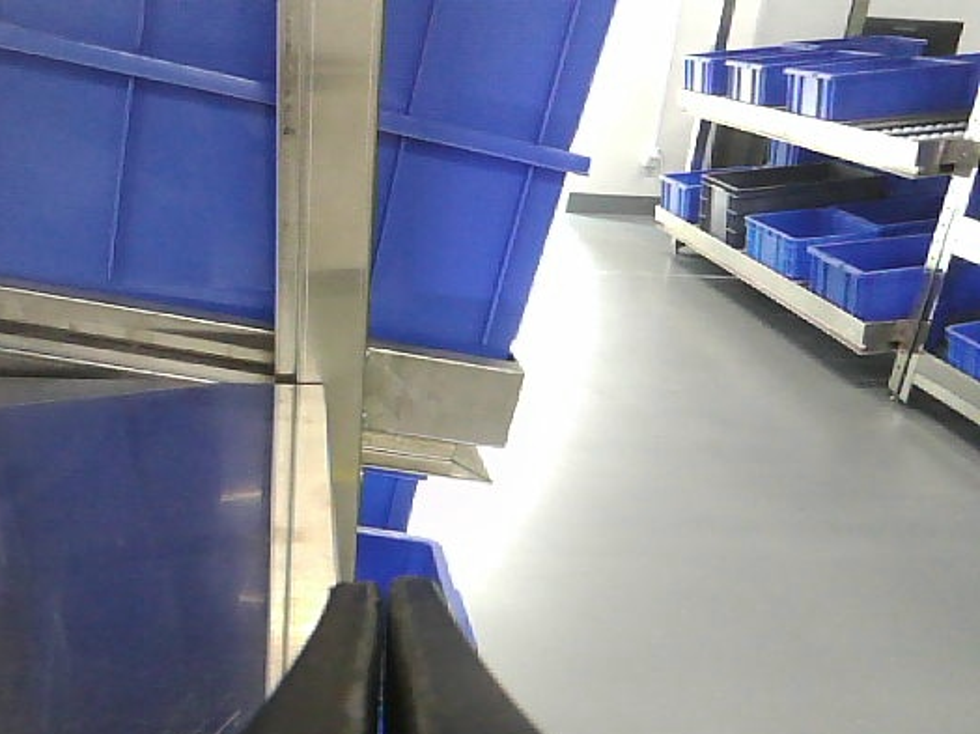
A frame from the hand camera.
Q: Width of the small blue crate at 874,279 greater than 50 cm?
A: No
